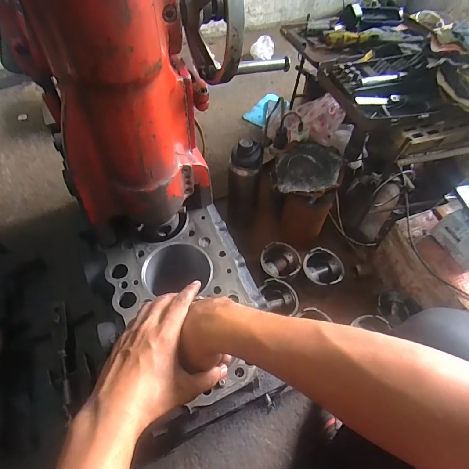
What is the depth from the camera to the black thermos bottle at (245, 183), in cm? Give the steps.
Edge pixels: (249, 137), (237, 228)
Physical size parallel to the image plane ≈ 22.5 cm
Apparent size = sqrt((249 - 237)^2 + (228 - 137)^2) = 92 px
Focal length ≈ 330 px
Depth = focal length * physical size / apparent size = 330 * 22.5 / 92 = 80.7 cm
